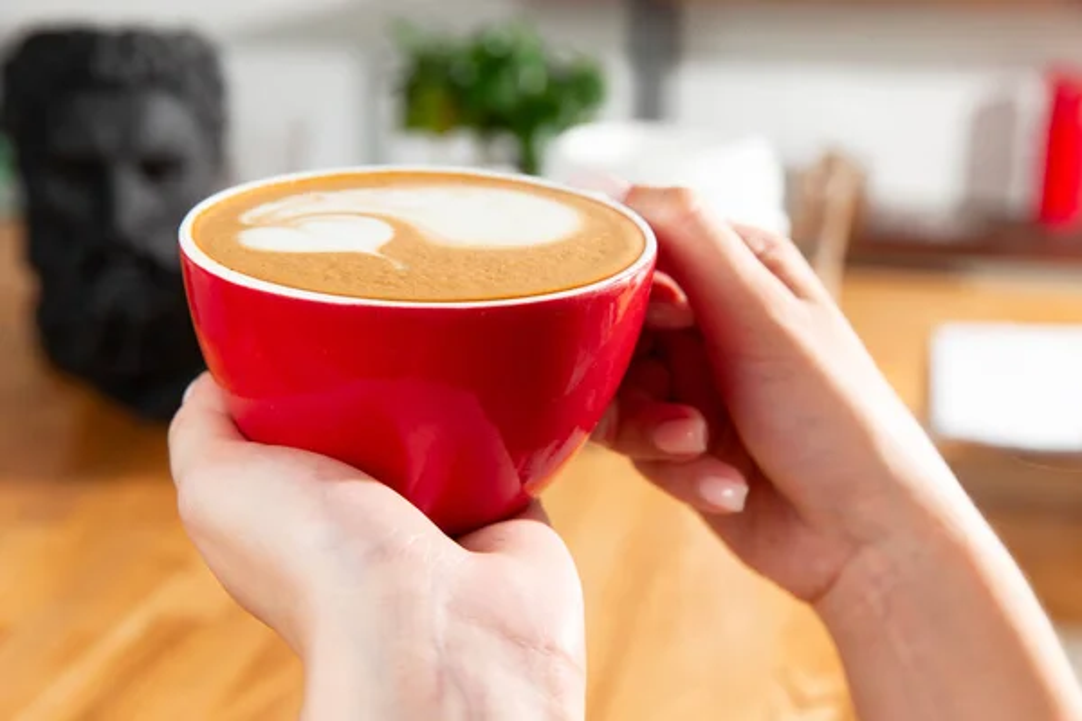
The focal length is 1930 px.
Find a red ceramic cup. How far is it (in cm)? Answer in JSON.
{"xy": [422, 374], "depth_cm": 43.2}
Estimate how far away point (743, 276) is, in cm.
53.6
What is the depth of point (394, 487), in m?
0.461
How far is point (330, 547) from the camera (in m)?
0.458
